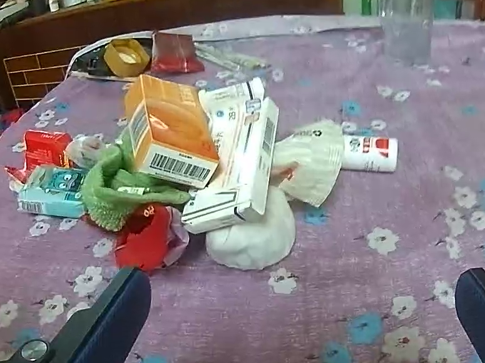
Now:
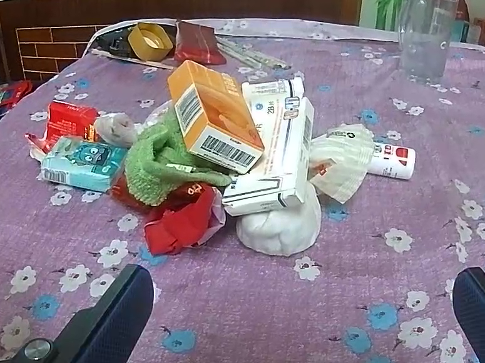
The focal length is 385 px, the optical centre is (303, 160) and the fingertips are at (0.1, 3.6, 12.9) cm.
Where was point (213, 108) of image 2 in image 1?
[161, 123]
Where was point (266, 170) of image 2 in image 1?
[224, 182]
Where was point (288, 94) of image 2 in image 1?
[248, 97]
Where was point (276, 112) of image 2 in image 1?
[237, 117]
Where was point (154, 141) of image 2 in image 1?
[104, 165]
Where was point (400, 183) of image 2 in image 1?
[385, 177]
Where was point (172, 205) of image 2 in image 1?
[134, 228]
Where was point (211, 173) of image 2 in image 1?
[166, 191]
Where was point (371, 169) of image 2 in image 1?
[349, 165]
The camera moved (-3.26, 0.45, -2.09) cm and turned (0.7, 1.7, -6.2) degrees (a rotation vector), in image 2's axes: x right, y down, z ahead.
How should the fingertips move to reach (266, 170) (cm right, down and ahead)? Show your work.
Match in image 1: (224, 182)
Lens distortion: small
Corrected for the turn = (224, 182) rotated by (-0.7, -1.7, 6.2) degrees = (210, 178)
Disparity in x = 210 − 266 = -56 px
Pixels from centre = 210 − 303 = -93 px
Depth = (focal length × move right − pixels from centre × move ahead) ÷ disparity = (385 × (-3.26) − (-93) × (-2.09)) ÷ (-56) = (-1255.1 − 194.37) ÷ (-56) = -1449.47 ÷ (-56) = 25.9 cm
Right of the camera = (x − centre x) × depth ÷ focal length = (266 − 303) × 25.9 ÷ 385 = -2.5 cm
Down from the camera = (y − centre y) × depth ÷ focal length = (170 − 160) × 25.9 ÷ 385 = 0.7 cm
From the fingertips = (right, down, depth) − fingertips = (-2.5, 0.7, 25.9) − (0.1, 3.6, 12.9) = (-2.6, -2.9, 13.0) cm
Would closing now pinch that exact spot? no
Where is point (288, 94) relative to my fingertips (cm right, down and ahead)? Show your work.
Match in image 1: (248, 97)
Lens distortion: small
Corrected for the turn = (248, 97) rotated by (-0.7, -1.7, 6.2) degrees = (243, 95)
Disparity in x = 243 − 288 = -45 px
Pixels from centre = 243 − 303 = -60 px
Depth = (focal length × move right − pixels from centre × move ahead) ÷ disparity = (385 × (-3.26) − (-60) × (-2.09)) ÷ (-45) = (-1255.1 − 125.4) ÷ (-45) = -1380.5 ÷ (-45) = 30.7 cm
Right of the camera = (x − centre x) × depth ÷ focal length = (288 − 303) × 30.7 ÷ 385 = -1.2 cm
Down from the camera = (y − centre y) × depth ÷ focal length = (94 − 160) × 30.7 ÷ 385 = -5.3 cm
From the fingertips = (right, down, depth) − fingertips = (-1.2, -5.3, 30.7) − (0.1, 3.6, 12.9) = (-1.3, -8.9, 17.8) cm
Would closing now pinch that exact spot? no
